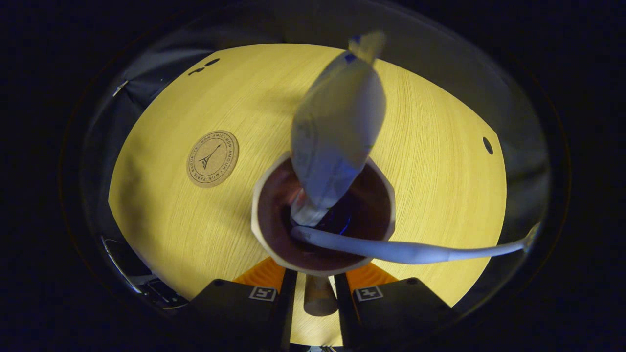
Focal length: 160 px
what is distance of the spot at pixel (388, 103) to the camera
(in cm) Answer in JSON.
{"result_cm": 21.1}

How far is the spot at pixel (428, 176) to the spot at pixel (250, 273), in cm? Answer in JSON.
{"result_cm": 24.0}

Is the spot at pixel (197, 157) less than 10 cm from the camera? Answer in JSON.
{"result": false}

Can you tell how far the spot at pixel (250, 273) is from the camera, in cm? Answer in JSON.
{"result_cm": 8.7}

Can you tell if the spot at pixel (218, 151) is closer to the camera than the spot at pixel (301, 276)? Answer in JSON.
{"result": false}

